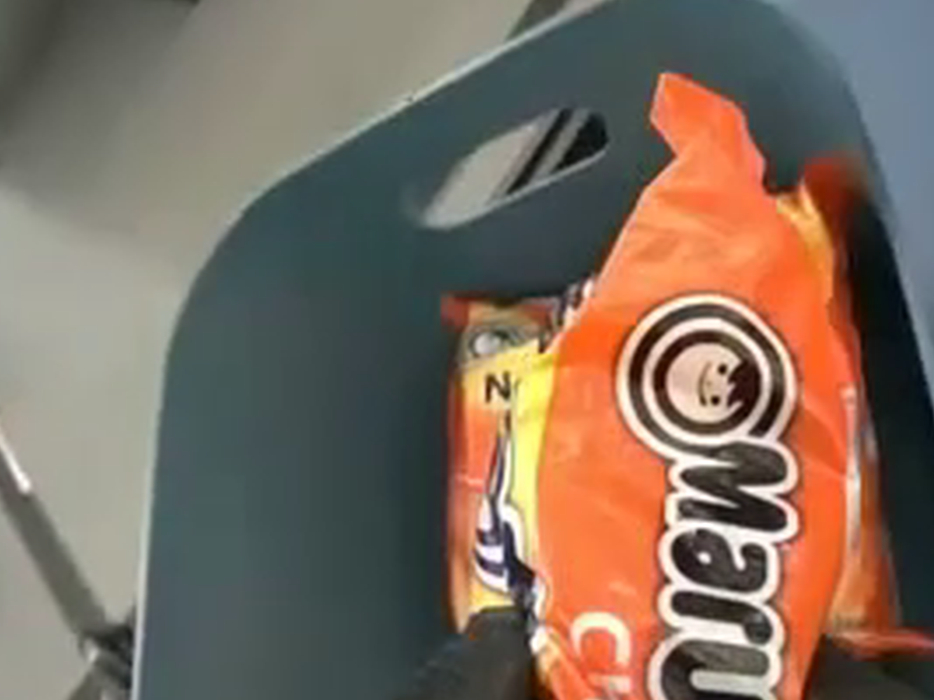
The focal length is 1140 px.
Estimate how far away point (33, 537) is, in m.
2.026
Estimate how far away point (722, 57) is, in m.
0.241
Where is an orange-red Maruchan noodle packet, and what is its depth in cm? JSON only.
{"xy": [683, 404], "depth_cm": 9.5}
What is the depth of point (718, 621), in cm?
8.8
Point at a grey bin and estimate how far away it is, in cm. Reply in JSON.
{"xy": [295, 561], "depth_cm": 30.5}
